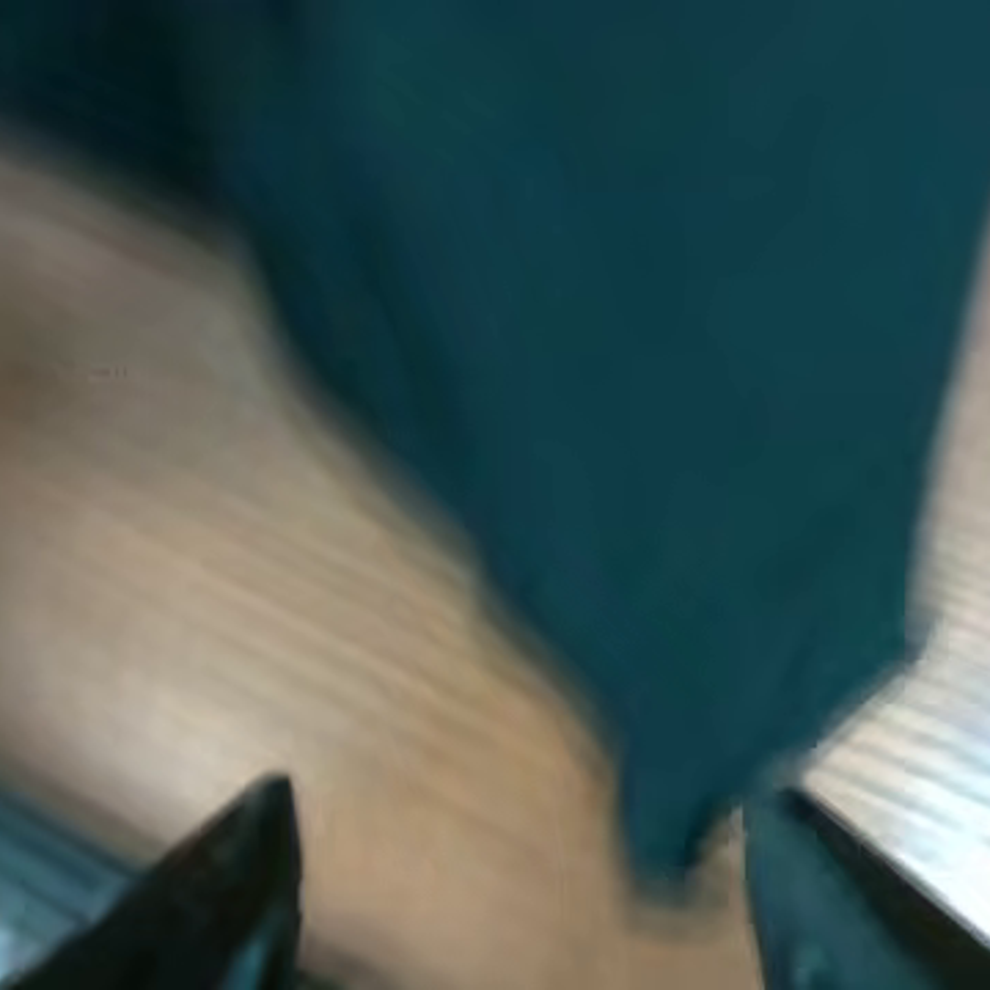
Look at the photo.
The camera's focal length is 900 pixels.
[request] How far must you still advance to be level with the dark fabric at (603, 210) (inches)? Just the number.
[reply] 6.2
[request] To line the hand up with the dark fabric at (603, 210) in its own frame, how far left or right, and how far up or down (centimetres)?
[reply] 1.4 to the right, 4.3 up
